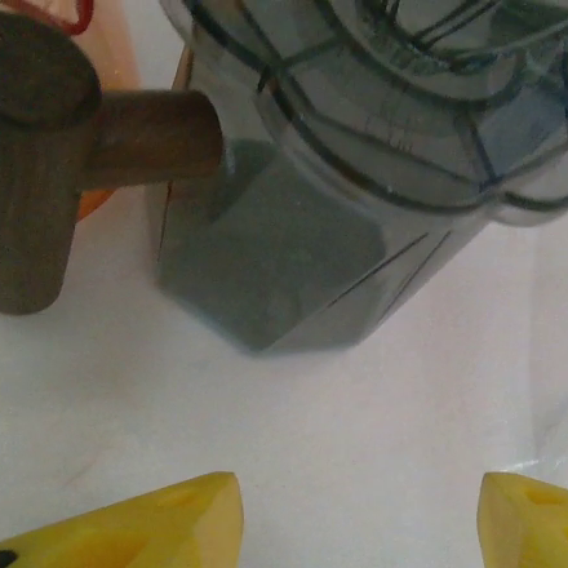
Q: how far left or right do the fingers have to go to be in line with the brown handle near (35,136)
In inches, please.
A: 1.7 in to the left, approximately.
